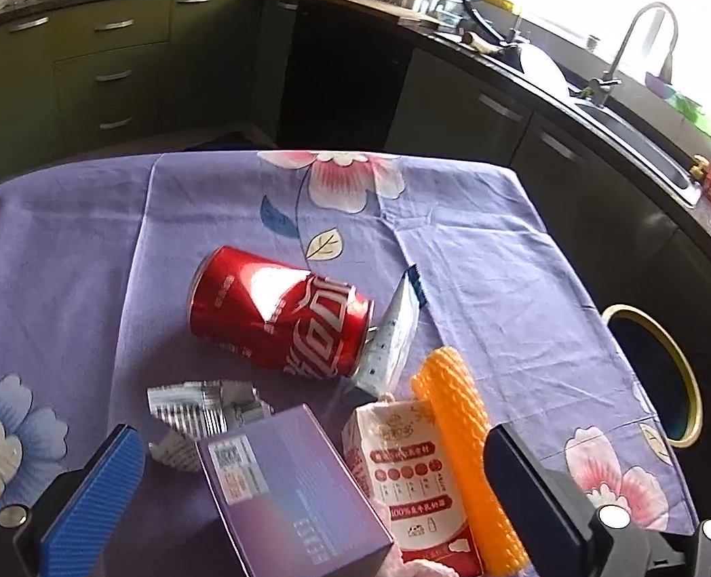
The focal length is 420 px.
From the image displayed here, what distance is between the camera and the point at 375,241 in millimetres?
396

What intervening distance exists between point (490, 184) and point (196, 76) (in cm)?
151.8

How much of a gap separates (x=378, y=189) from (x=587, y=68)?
1197 mm

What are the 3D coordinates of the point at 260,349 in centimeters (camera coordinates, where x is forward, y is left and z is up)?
(24.7, 5.7, -3.7)

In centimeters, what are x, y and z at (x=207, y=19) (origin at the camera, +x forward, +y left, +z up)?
(135.3, 56.0, 110.1)

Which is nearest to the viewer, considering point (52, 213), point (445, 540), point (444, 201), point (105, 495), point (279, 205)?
point (105, 495)

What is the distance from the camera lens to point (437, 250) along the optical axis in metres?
0.411

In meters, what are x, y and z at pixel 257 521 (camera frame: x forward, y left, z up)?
(0.132, 0.034, -0.085)

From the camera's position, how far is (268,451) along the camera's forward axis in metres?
0.159

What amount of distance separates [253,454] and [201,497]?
0.081 metres

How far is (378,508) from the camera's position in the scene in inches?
7.36

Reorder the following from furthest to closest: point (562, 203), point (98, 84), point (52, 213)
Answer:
point (98, 84) > point (562, 203) > point (52, 213)

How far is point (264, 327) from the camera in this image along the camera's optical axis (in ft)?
0.765

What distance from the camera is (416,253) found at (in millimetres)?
398

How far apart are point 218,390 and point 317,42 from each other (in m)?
1.446

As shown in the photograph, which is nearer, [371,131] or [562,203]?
[562,203]

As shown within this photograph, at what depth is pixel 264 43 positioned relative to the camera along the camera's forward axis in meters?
1.521

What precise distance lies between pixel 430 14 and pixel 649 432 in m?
1.452

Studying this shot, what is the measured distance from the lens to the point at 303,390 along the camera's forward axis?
0.881 feet

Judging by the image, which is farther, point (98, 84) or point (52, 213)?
point (98, 84)

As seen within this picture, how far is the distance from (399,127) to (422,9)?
526mm

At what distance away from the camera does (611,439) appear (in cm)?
30.5
